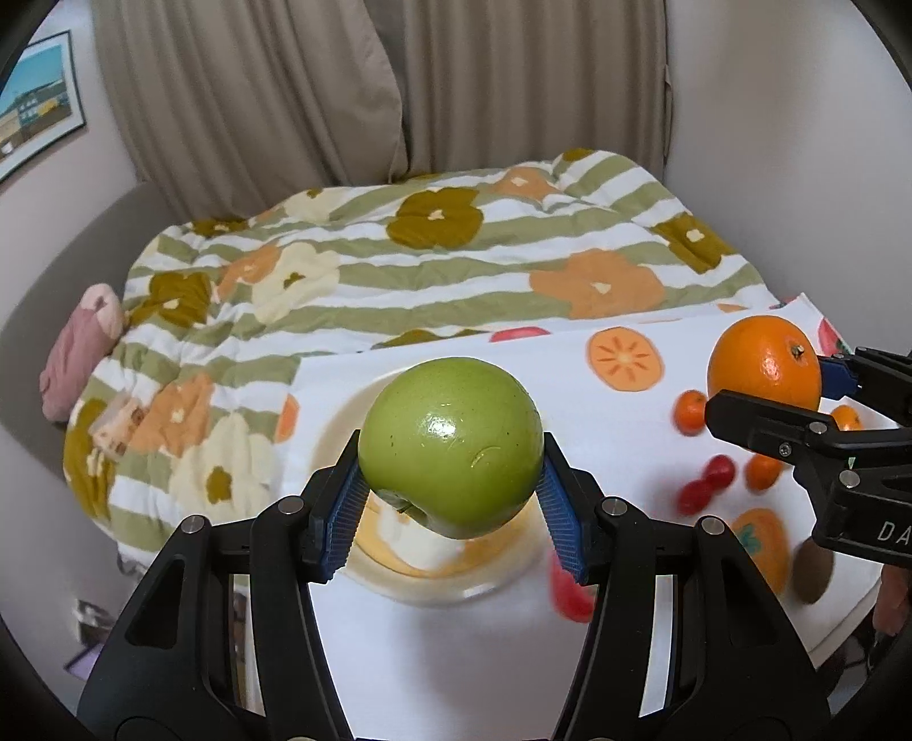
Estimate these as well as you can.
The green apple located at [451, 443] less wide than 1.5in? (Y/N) N
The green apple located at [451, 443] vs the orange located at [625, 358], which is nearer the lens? the green apple
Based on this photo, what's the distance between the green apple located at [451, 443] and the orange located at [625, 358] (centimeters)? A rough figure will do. 30cm
